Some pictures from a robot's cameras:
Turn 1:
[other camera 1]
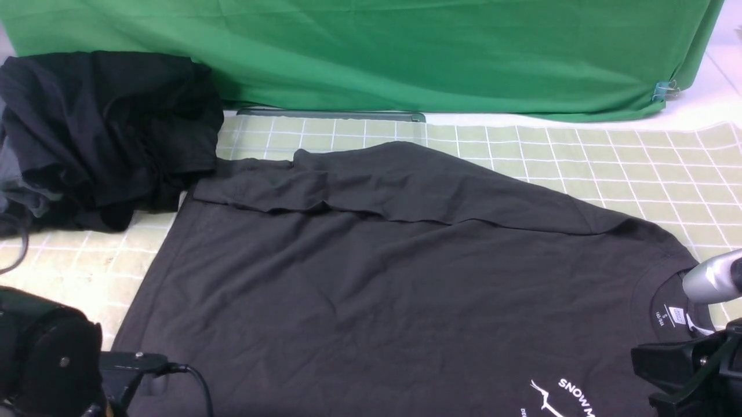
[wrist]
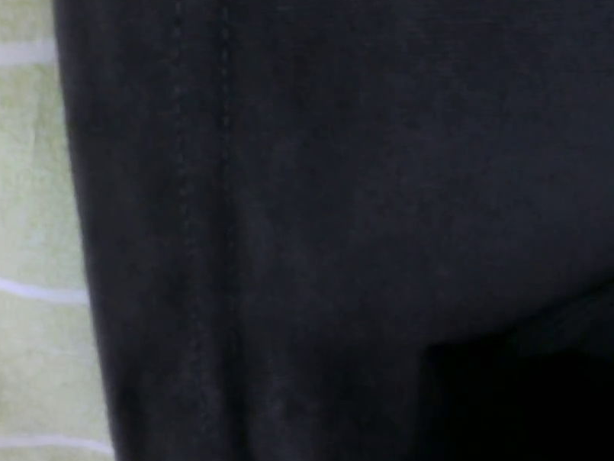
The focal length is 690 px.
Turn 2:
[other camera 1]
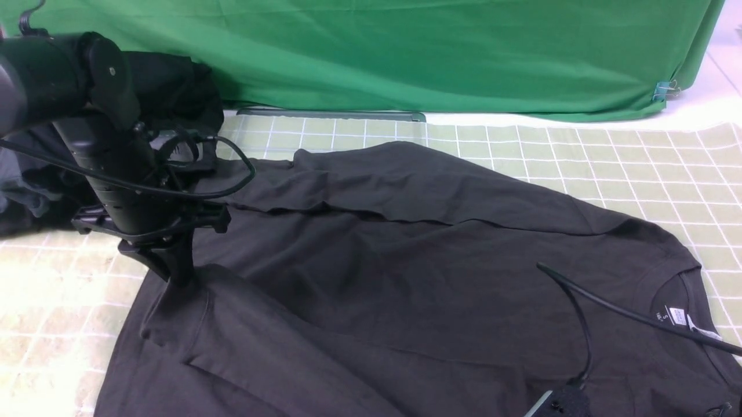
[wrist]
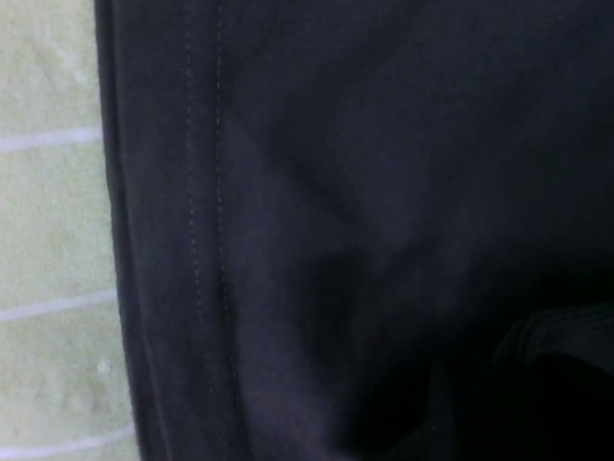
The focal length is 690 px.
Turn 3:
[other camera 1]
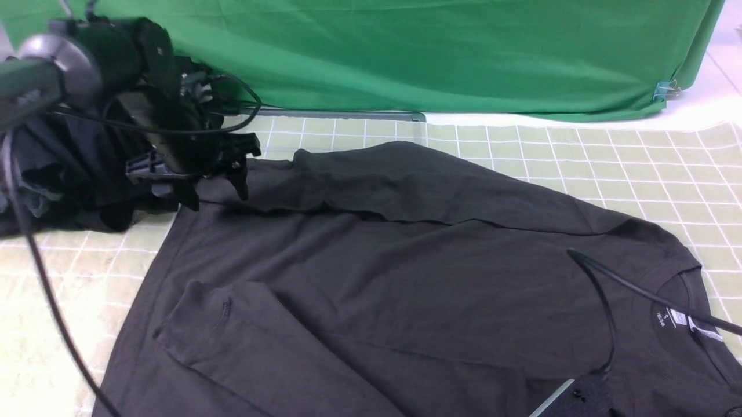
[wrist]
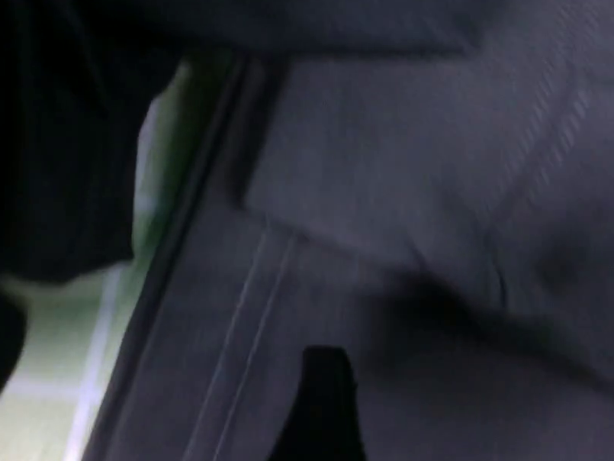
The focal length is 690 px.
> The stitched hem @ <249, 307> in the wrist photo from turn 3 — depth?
Its depth is about 144 mm.
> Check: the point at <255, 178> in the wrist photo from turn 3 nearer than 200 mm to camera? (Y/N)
Y.
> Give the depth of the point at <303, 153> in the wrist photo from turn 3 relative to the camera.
About 140 mm.
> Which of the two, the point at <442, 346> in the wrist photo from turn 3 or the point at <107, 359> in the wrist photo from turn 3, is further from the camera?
The point at <442, 346> in the wrist photo from turn 3 is deeper.
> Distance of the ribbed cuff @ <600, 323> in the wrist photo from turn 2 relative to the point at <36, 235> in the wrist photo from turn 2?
Best guess: 128 mm.
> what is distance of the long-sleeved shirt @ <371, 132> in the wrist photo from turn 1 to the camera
94 mm or so.
